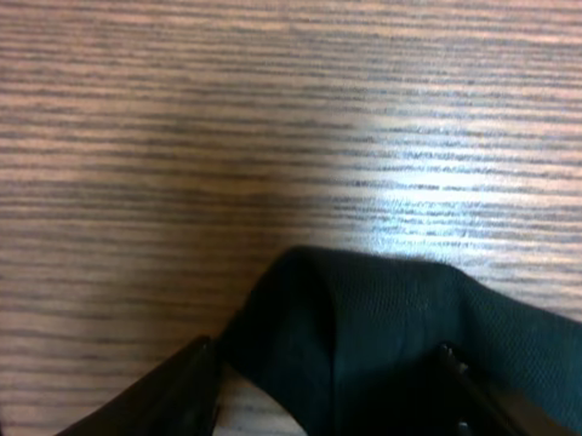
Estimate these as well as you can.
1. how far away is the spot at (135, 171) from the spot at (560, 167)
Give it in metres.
Just about 0.110 m.
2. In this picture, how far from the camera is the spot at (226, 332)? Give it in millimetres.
It's 102 mm away.
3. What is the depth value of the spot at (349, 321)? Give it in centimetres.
It's about 9.4 cm away.
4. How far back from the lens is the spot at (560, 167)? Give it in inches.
That's 3.8 in.
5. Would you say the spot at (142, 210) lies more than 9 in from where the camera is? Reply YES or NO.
NO
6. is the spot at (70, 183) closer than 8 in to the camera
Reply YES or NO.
YES
